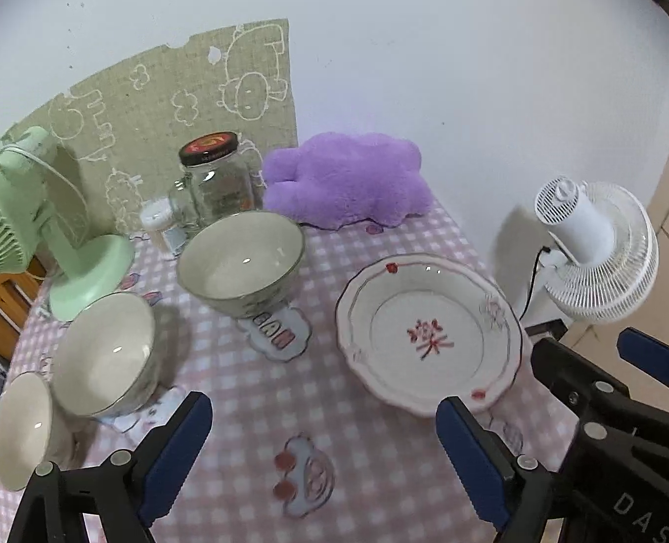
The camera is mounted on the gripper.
Estimate the distance from the camera to pixel (x=548, y=276). Measure in cm. Tell me briefly.

Estimated at 47.0 cm.

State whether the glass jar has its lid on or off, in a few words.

The lid is on.

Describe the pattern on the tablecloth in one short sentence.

The tablecloth has a pink and white checked pattern with cartoon pictures on it.

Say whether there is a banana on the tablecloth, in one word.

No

Say the depth of pixel (x=270, y=224). Measure in cm. Tell me briefly.

Pixel (x=270, y=224) sits about 31.0 cm away.

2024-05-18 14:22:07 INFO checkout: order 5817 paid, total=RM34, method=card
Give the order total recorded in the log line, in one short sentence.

The order total was RM34.

Give the 3D distance separating pixel (x=153, y=348) and the table at pixel (x=241, y=392). Measure in cm. Tell me briefly.

roughly 8.7 cm

Where along the depth axis is the table at pixel (x=241, y=392), counting from the camera, in cm? Tell me briefly.

Looks like 24.1 cm.

